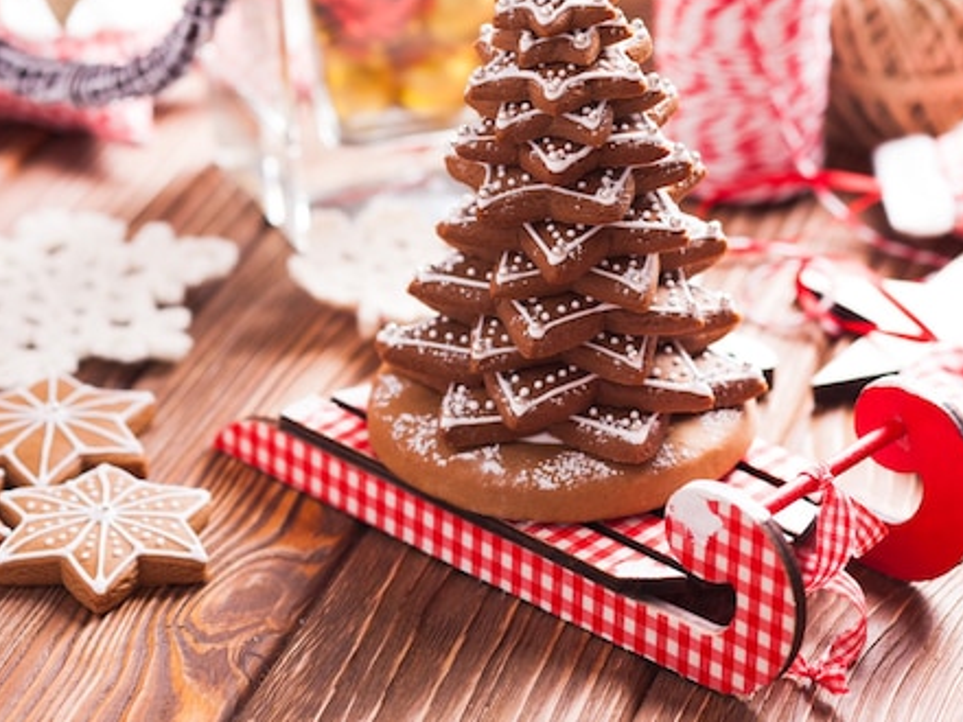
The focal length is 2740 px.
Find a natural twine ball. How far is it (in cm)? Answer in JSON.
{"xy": [909, 36], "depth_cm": 91.5}
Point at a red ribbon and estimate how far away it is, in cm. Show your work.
Position in the image: (834, 578)
Edge pixels: (828, 469), (830, 692)
Span in the image = √((830 - 828)² + (692 - 469)²) = 223 px
True span ≈ 5.8 cm
Depth = focal length · true span / span in the image = 2740 · 5.8 / 223 = 71.3 cm
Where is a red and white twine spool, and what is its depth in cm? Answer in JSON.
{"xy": [747, 12], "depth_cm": 89.6}
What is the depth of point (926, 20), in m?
0.911
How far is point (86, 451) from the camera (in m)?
0.798
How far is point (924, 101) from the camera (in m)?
0.927
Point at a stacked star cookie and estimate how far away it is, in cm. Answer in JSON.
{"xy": [563, 272], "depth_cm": 72.7}
